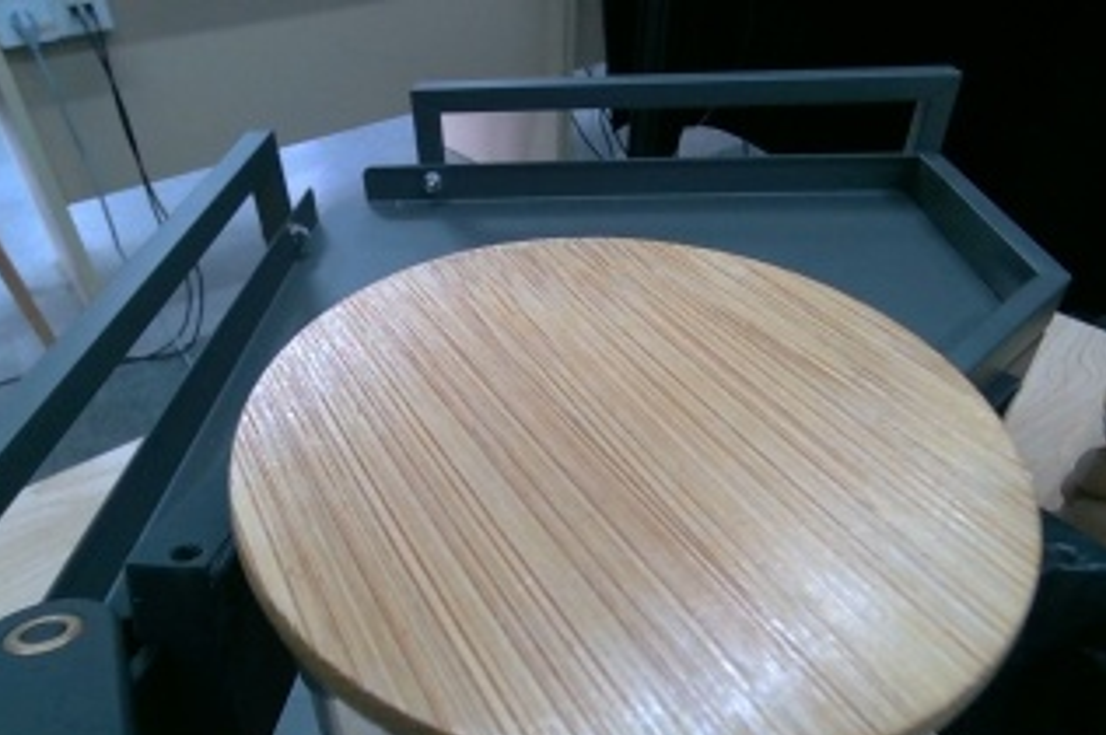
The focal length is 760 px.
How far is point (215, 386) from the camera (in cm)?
26.9
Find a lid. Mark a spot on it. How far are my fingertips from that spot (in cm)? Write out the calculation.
Where the fingertips would meet: pixel (575, 471), depth: about 11.4 cm
Lid: pixel (635, 509), depth: about 6.9 cm
Ahead = object depth - fingertip depth = 6.9 - 11.4 = -4.5 cm
Right of the fingertips: about 0.2 cm
Down from the fingertips: about 0.1 cm
Distance = sqrt(ahead^2 + right^2 + down^2) = sqrt((-4.5)^2 + 0.2^2 + 0.1^2) = 4.5 cm
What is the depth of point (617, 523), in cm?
6.8
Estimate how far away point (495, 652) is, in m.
0.058
